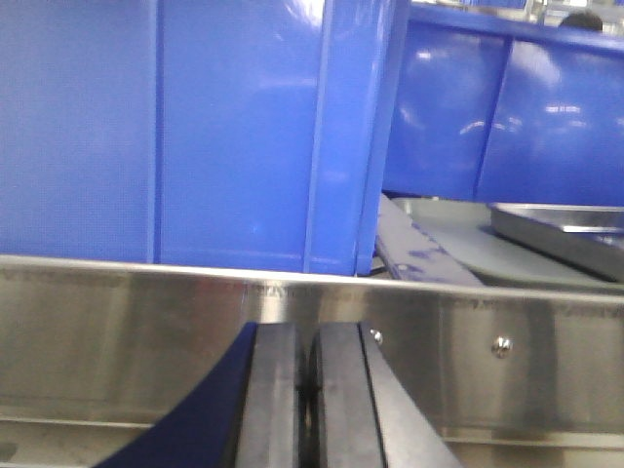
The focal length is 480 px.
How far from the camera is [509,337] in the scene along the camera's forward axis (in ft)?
0.72

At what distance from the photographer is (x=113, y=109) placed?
20.3 centimetres

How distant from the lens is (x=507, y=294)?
21.5cm

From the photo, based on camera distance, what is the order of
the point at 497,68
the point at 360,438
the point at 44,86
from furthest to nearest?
the point at 497,68
the point at 44,86
the point at 360,438

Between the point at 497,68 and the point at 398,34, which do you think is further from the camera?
the point at 497,68

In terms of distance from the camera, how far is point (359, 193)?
0.22 meters

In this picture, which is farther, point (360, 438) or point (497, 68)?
point (497, 68)

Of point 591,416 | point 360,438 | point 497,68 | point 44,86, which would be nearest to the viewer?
point 360,438

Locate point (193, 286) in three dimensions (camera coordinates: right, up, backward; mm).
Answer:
(-48, -33, -220)

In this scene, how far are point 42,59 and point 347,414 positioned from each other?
190 mm

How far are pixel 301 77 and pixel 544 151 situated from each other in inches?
14.78

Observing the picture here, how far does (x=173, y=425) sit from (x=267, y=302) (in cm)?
15.6

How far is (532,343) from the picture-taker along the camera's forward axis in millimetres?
221

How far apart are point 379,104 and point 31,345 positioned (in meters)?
0.18

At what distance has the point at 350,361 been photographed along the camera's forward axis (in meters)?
0.09

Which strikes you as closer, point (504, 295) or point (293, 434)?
point (293, 434)

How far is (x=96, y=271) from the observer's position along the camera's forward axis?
201 millimetres

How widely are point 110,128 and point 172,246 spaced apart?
0.06 metres

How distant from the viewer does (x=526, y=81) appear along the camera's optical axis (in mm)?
469

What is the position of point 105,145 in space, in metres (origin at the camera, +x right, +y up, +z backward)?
(-0.083, 0.029, -0.207)

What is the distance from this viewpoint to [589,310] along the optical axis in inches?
8.48

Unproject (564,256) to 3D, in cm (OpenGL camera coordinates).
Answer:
(19.5, -3.2, -36.1)

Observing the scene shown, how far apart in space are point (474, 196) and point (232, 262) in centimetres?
35.6
